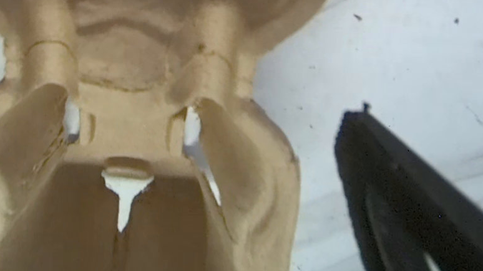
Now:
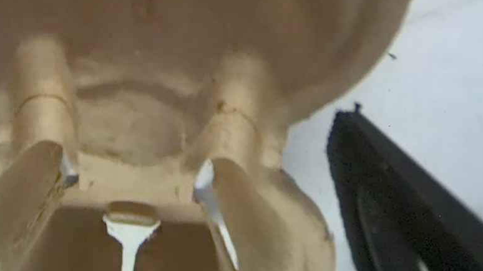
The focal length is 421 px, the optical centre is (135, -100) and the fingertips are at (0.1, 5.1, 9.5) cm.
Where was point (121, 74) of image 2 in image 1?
[114, 14]
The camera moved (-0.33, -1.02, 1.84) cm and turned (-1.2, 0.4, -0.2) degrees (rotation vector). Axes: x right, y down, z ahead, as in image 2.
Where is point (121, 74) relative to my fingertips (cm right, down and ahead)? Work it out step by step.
Match in image 1: (114, 14)
Lens distortion: small
With the camera's turn undone = (114, 14) rotated by (1.2, -0.4, 0.2) degrees = (111, 5)
Disparity in y = 5 − 74 = -69 px
Pixels from centre = 5 − (-100) = 105 px
Depth = (focal length × move down − pixels from centre × move ahead) / disparity = (421 × (-1.02) − 105 × 1.84) / (-69) = (-429.42 − 193.2) / (-69) = -622.62 / (-69) = 9.0 cm
Right of the camera ≈ -0.3 cm
Down from the camera ≈ 3.5 cm
Offset = (right, down, depth) − fingertips = (-0.3, 3.5, 9.0) − (0.1, 5.1, 9.5) = (-0.4, -1.6, -0.5) cm
Between the fingers? maybe
